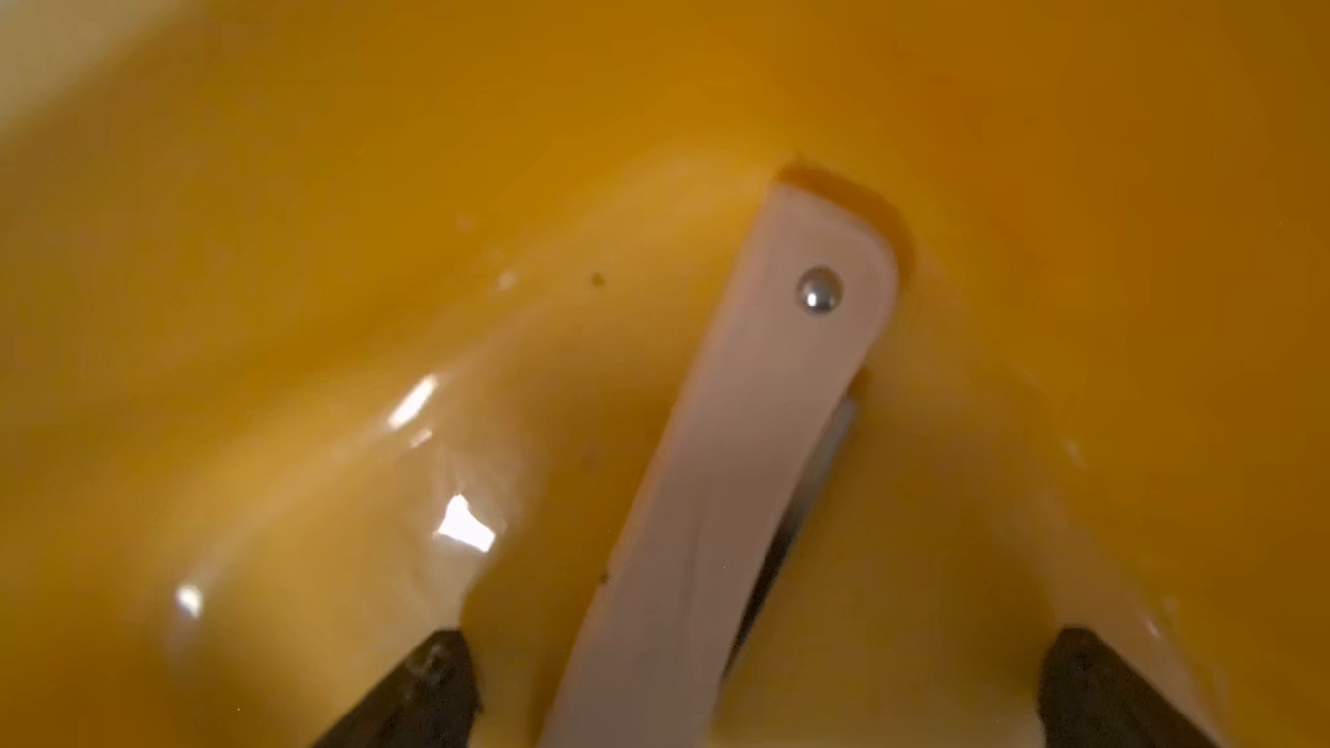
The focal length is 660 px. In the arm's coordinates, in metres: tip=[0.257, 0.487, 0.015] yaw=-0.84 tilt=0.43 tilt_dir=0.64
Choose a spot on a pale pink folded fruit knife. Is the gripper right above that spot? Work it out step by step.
Pale pink folded fruit knife: pixel (716, 525)
Where the gripper would land: (746, 659)
Offset right in the image ≈ -0.005 m
Offset up in the image ≈ 0.020 m
Image right, in the arm's axes = (cos(yaw), sin(yaw)) = (cos(-0.84), sin(-0.84)) = (0.667, -0.745)
Image up, in the arm's axes = (-sin(yaw), cos(yaw)) = (0.745, 0.667)
Move = offset right × image right + offset up × image up = -0.005 × (0.667, -0.745) + 0.020 × (0.745, 0.667) = (0.012, 0.017) m
Target = tip + move = (0.257, 0.487) + (0.012, 0.017) = (0.269, 0.504) m
Distance to move = √(0.012² + 0.017²) = 0.021 m
Lined up (within 0.02 m)? 0.021 ≥ 0.02, so no
